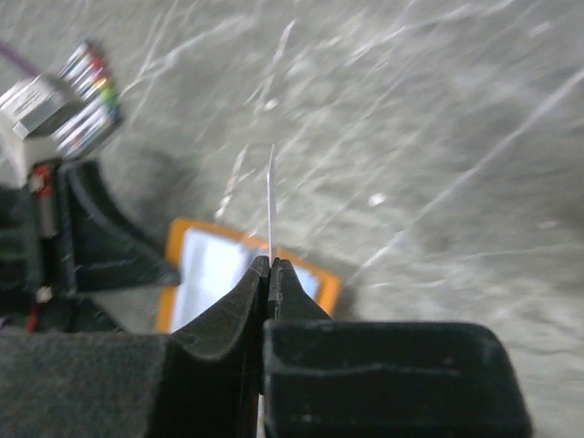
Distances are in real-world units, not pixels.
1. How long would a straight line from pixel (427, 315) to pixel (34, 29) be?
About 0.540 metres, straight-line.
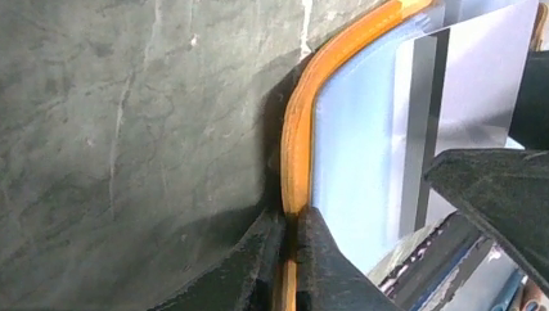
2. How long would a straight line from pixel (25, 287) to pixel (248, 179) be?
About 0.055 metres, straight-line.
